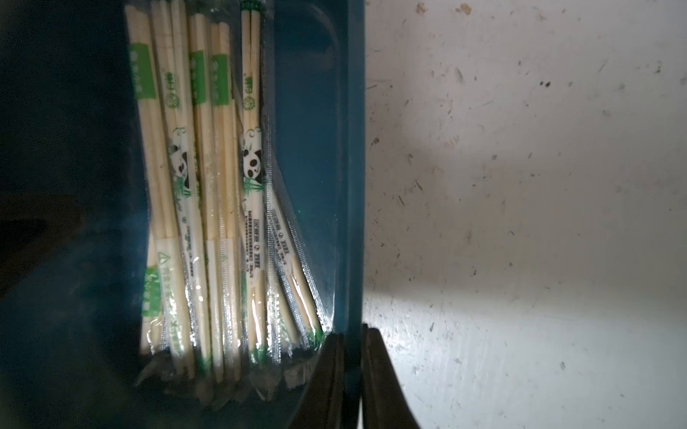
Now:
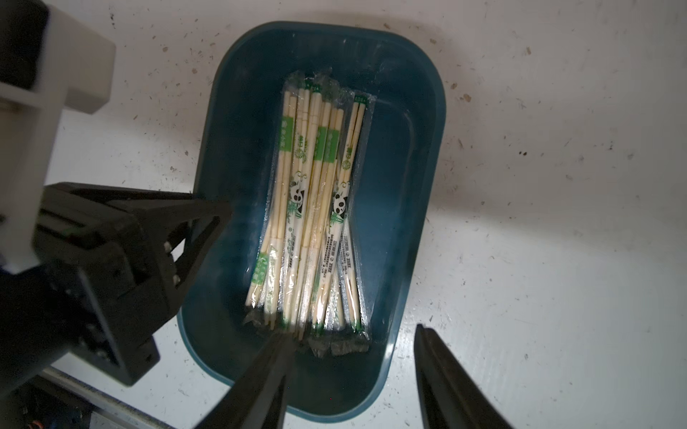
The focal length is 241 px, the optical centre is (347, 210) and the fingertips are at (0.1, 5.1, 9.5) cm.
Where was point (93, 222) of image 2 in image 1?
out of view
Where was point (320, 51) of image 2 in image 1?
out of view
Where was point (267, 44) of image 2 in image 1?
out of view
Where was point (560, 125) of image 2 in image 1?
[592, 43]
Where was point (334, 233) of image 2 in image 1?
[252, 208]
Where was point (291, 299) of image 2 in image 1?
[206, 323]
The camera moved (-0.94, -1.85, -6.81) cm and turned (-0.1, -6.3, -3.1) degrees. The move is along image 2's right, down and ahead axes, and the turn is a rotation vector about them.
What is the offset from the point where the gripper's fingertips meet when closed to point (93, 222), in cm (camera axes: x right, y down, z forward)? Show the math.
Match in image 1: out of view, so can't triangulate
Estimated depth ≈ 10.1 cm
Right of the camera = (x - centre x) * depth / focal length = (93 - 347) * 10.1 / 241 = -10.6 cm
Down from the camera = (y - centre y) * depth / focal length = (222 - 210) * 10.1 / 241 = 0.5 cm
Offset = (right, down, depth) - fingertips = (-10.6, 0.5, 10.1) - (0.1, 5.1, 9.5) = (-10.7, -4.6, 0.6) cm
Would closing now pinch that exact spot? no
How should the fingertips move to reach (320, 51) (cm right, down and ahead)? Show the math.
Match in image 1: out of view, so can't triangulate
Estimated depth ≈ 17.5 cm
Right of the camera ≈ -2.0 cm
Down from the camera ≈ -10.8 cm
Offset = (right, down, depth) - fingertips = (-2.0, -10.8, 17.5) - (0.1, 5.1, 9.5) = (-2.1, -15.9, 8.0) cm
Would closing now pinch that exact spot? no
